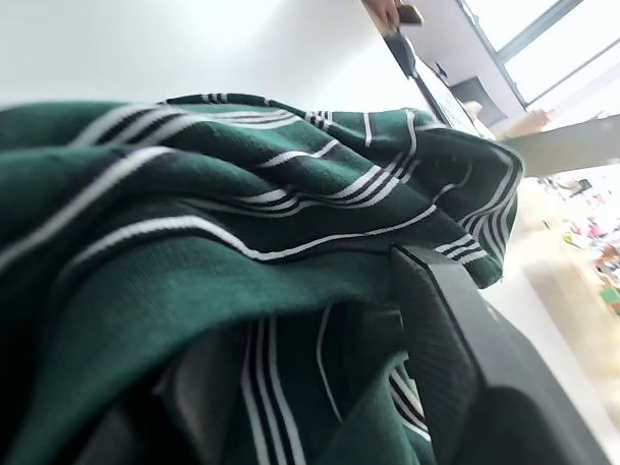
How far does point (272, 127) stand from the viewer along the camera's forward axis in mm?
108

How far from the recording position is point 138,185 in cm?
6.6

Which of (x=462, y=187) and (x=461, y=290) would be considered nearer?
(x=461, y=290)

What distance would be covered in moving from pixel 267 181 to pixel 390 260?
46mm

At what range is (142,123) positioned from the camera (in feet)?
0.242

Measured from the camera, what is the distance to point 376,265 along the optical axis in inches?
3.89

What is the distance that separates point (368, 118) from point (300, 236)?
0.226ft

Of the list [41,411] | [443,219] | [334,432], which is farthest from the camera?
[443,219]

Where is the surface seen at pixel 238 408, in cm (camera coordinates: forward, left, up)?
(7.7, 1.8, -4.5)

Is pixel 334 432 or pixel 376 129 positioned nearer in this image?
pixel 334 432

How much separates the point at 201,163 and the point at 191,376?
0.047 m

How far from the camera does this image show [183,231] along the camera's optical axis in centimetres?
6.5

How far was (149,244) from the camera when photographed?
61 millimetres

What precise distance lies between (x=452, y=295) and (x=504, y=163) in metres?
0.085

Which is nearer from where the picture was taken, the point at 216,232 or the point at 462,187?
the point at 216,232

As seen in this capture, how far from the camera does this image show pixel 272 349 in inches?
3.41

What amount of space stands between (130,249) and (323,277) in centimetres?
4.8

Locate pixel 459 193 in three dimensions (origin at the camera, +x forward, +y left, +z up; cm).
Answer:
(12.8, -6.2, 1.6)

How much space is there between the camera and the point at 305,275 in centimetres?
8.5

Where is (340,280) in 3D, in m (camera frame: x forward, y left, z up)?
(0.089, -0.009, -0.014)

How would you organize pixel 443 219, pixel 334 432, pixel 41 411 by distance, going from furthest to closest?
pixel 443 219 > pixel 334 432 > pixel 41 411

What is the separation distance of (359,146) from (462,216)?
5.2 centimetres

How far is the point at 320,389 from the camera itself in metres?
0.088
